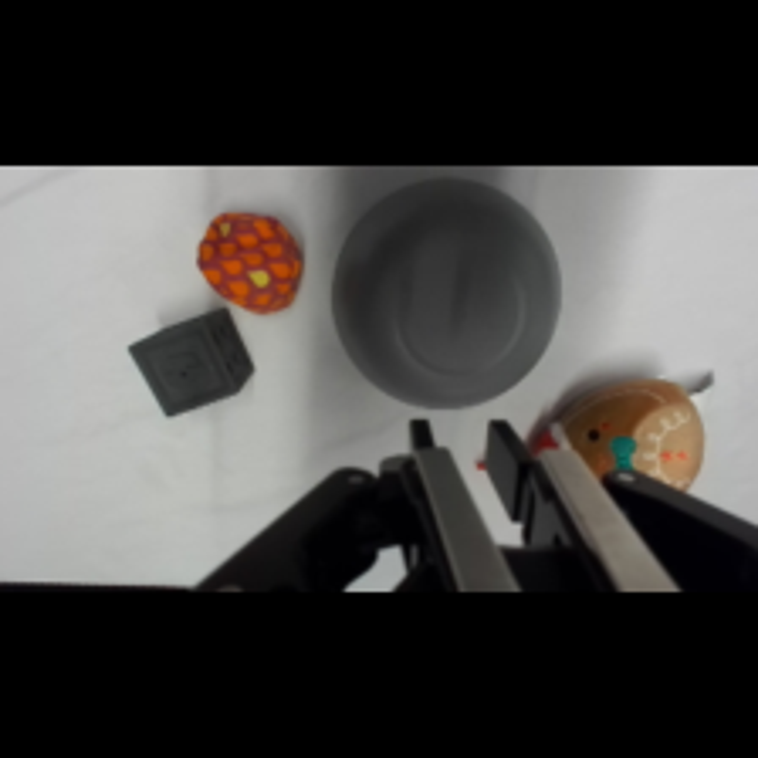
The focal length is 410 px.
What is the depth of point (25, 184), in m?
0.28
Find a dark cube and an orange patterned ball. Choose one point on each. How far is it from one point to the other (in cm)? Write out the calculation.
Dark cube: at (191, 360), depth ≈ 28.1 cm
Orange patterned ball: at (252, 262), depth ≈ 26.7 cm
Offset in the image plane ≈ 7.8 cm
Depth offset = 28.1 - 26.7 = 1.4 cm
Straight-line distance = √(offset in the image plane² + depth offset²) = √(7.8² + 1.4²) = 7.9 cm
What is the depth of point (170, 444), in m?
0.35
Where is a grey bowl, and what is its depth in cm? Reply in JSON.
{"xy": [444, 292], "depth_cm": 26.2}
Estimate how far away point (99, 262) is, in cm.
30.2
